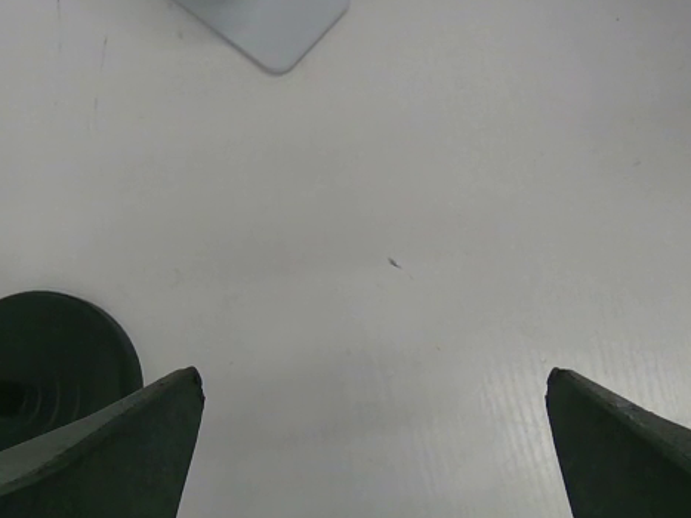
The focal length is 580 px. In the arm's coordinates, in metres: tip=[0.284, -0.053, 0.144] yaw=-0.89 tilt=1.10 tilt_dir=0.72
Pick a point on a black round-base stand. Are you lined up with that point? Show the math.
Black round-base stand: at (36, 361)
Spot straight below the gripper: (400, 410)
Offset right in the picture ≈ -0.179 m
Offset up in the picture ≈ 0.023 m
Picture right, in the arm's axes = (cos(yaw), sin(yaw)) = (cos(-0.89), sin(-0.89)) = (0.629, -0.777)
Picture up, in the arm's axes = (-sin(yaw), cos(yaw)) = (0.777, 0.629)
Move = offset right × picture right + offset up × picture up = -0.179 × (0.629, -0.777) + 0.023 × (0.777, 0.629) = (-0.095, 0.154) m
Goal = tip + move = (0.284, -0.053) + (-0.095, 0.154) = (0.189, 0.101) m
Distance to move = √((-0.095)² + 0.154²) = 0.181 m
Lined up (within 0.02 m)? 0.181 ≥ 0.02, so no
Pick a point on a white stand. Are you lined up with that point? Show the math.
White stand: at (272, 3)
Spot straight below the gripper: (400, 410)
Offset right in the picture ≈ -0.069 m
Offset up in the picture ≈ 0.225 m
Picture right, in the arm's axes = (cos(yaw), sin(yaw)) = (cos(-0.89), sin(-0.89)) = (0.629, -0.777)
Picture up, in the arm's axes = (-sin(yaw), cos(yaw)) = (0.777, 0.629)
Move = offset right × picture right + offset up × picture up = -0.069 × (0.629, -0.777) + 0.225 × (0.777, 0.629) = (0.131, 0.195) m
Goal = tip + move = (0.284, -0.053) + (0.131, 0.195) = (0.415, 0.142) m
Distance to move = √(0.131² + 0.195²) = 0.235 m
Lined up (within 0.02 m)? 0.235 ≥ 0.02, so no
